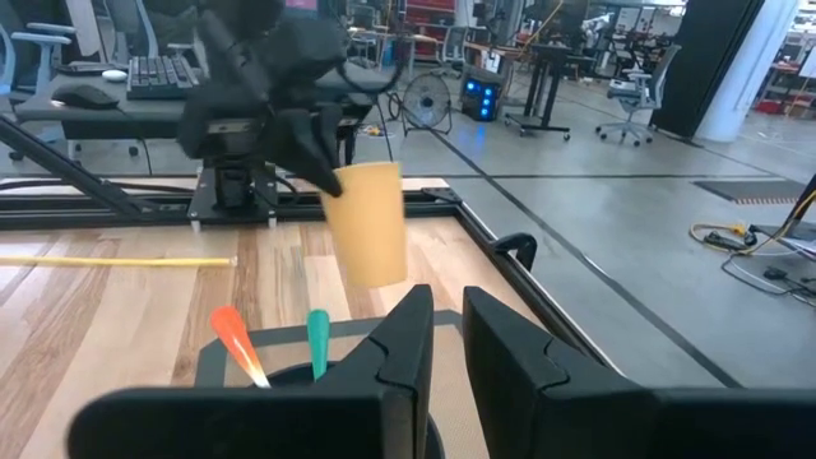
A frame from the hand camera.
Operator: What's the range from the camera to the green utensil @ x=319, y=324? Give it in centimeters. Return JSON.
Robot: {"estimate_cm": 31.3}
Operator: Does the cup @ x=366, y=212 lie left or right of the jaws? Return JSON.
Robot: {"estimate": "left"}
Operator: The gripper needs to line up with the orange utensil @ x=225, y=318; what side-to-side move does that take? Give it in centimeters. Return JSON. Use signs: + is right.
Robot: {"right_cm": -14.3}
